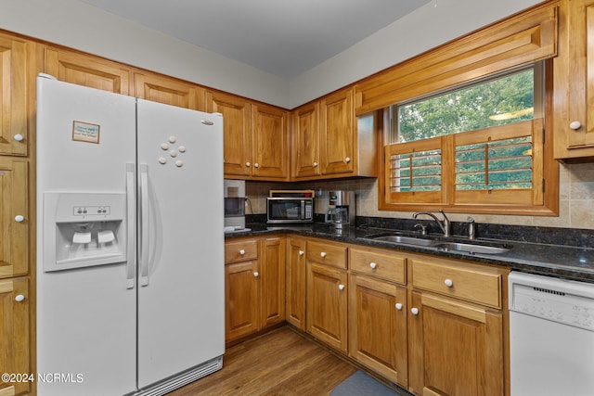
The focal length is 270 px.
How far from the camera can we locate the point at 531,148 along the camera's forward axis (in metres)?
1.61

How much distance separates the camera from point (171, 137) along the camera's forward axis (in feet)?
5.52

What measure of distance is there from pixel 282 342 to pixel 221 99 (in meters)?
2.20

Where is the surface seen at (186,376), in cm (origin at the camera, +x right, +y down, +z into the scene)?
(-73, 117, 175)

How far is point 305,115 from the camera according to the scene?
277cm

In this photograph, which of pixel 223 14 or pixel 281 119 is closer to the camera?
pixel 223 14

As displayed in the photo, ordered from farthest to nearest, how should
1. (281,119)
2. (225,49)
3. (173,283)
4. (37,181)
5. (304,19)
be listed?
(281,119), (225,49), (304,19), (173,283), (37,181)

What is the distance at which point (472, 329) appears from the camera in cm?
130

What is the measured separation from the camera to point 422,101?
7.13ft

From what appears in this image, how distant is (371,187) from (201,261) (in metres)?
1.59

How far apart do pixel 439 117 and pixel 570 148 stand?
3.00 feet

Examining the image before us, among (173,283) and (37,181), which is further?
(173,283)

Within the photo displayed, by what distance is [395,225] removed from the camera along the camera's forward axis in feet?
7.44

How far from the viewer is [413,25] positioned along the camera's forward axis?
1.87 meters

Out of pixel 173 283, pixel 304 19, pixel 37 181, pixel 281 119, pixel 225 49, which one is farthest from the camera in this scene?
pixel 281 119

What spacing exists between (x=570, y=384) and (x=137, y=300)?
2049 mm

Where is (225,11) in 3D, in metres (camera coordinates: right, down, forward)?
(-0.51, -1.32, 1.89)

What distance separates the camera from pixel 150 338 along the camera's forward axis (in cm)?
159

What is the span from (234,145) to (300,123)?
0.77 metres

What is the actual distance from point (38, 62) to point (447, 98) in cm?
275

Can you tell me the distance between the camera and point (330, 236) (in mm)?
1980

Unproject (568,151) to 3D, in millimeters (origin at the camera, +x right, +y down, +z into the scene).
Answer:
(1290, -221, 1267)

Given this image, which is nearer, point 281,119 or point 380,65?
point 380,65
